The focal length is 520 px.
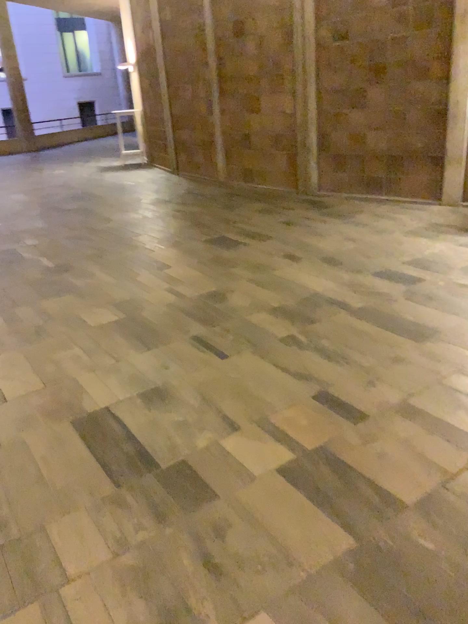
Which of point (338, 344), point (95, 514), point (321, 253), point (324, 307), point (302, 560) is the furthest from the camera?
point (321, 253)

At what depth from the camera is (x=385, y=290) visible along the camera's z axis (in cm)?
372

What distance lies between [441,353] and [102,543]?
6.50 ft

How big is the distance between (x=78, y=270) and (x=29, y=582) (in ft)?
10.9

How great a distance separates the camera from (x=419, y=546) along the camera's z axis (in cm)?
167

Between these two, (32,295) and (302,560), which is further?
(32,295)

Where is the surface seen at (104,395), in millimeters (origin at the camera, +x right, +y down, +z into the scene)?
(-662, 464, 2680)

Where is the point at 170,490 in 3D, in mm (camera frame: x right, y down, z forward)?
(-241, 714, 2002)

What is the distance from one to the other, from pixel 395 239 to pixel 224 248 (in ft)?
5.21

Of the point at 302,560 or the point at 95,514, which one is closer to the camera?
the point at 302,560

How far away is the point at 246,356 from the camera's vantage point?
9.73 feet

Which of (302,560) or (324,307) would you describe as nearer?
(302,560)

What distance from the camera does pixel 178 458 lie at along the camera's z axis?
217 centimetres

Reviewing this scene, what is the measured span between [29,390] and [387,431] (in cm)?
184

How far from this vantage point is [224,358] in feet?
9.71

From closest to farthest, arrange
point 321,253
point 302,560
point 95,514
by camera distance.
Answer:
1. point 302,560
2. point 95,514
3. point 321,253

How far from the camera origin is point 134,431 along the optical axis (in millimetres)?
2371

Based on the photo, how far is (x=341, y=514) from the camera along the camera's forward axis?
1812 mm

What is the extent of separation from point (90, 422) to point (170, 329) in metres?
1.04

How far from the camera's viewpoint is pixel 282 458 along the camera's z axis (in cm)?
211

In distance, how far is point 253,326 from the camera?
10.9 feet

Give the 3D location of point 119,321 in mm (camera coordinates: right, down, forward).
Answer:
(-778, 114, 3555)

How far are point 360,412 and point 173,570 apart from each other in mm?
1110
